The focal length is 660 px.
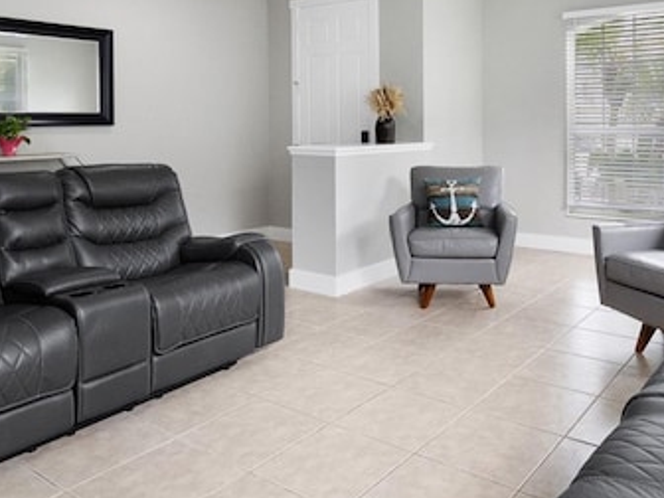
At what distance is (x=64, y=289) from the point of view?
9.56 ft

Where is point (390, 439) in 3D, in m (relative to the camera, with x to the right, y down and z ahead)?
(0.24, 0.73, 2.65)

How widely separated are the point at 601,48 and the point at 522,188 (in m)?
1.47

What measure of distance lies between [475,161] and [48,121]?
3.62 m

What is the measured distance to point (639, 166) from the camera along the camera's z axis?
5.37m

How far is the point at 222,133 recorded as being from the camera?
6.34 m

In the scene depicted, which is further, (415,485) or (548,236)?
(548,236)

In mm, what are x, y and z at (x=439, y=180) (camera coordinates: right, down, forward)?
(769, -484, 4603)

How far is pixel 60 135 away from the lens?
5226 millimetres

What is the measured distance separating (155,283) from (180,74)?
10.8 feet

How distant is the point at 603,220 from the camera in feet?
18.6

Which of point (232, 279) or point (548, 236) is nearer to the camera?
point (232, 279)

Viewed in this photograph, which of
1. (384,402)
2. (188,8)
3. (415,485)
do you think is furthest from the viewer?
(188,8)

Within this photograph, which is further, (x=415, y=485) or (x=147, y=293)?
(x=147, y=293)

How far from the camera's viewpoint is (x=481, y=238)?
4.21 metres

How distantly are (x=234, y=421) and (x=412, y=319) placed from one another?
1580mm

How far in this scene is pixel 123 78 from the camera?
553cm

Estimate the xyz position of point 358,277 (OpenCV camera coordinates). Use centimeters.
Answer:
(21, 20, 494)

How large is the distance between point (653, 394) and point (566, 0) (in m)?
4.70

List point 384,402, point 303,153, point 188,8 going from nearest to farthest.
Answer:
point 384,402, point 303,153, point 188,8

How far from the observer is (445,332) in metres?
3.87

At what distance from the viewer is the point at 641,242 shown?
3546 mm

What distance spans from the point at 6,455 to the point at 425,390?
166 cm
